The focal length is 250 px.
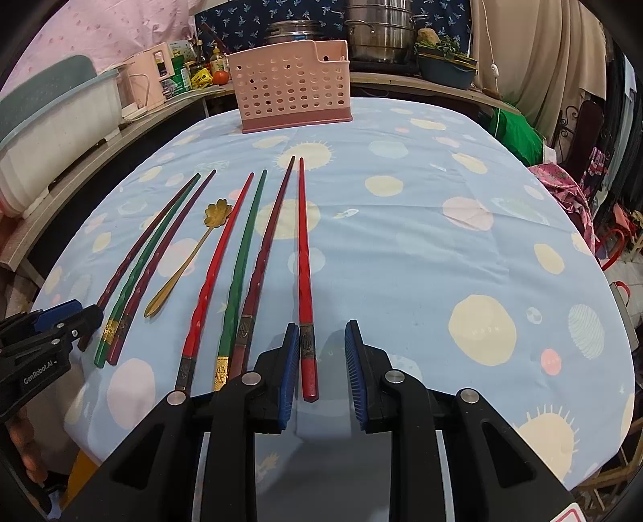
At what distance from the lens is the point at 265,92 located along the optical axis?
12.18 inches

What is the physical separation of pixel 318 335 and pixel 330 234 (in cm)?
7.8

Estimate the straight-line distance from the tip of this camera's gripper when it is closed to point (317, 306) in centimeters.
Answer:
2.0

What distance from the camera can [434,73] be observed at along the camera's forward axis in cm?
61.4

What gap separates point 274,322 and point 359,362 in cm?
6.8

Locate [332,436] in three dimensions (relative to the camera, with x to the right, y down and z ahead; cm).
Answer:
(0.4, 7.6, 9.5)

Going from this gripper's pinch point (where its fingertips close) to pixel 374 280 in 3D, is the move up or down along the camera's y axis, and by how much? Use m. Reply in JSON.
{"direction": "up", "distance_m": 0.030}

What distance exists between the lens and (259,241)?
18.0 cm

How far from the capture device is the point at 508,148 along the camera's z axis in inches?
28.05

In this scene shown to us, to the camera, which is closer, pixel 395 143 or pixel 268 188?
pixel 268 188

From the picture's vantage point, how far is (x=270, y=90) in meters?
0.307

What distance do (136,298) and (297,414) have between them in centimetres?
14.8

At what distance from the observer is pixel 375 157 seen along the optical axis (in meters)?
0.253

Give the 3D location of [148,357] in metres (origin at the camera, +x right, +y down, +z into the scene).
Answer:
(-0.111, 0.056, 0.123)

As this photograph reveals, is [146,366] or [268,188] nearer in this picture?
[146,366]

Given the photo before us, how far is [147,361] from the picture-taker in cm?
12.1

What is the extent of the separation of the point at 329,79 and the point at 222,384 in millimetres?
403

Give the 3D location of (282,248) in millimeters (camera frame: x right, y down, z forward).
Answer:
(-29, -15, 174)

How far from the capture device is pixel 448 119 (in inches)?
15.03

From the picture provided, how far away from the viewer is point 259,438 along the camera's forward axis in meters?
0.095

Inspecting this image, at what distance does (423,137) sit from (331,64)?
17.6cm

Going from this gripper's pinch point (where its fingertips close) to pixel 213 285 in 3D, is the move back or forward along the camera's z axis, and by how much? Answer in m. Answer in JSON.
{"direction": "forward", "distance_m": 0.027}

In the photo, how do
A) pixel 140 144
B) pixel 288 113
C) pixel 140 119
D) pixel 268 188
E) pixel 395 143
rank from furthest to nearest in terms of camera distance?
pixel 140 144 > pixel 140 119 > pixel 288 113 > pixel 395 143 > pixel 268 188

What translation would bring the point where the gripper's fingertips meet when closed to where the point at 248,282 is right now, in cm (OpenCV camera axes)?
(-5.0, -2.8, 2.8)

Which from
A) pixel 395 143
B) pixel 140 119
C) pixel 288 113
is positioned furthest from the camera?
pixel 140 119

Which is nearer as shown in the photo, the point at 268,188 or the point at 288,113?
the point at 268,188

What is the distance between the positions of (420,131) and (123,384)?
445mm
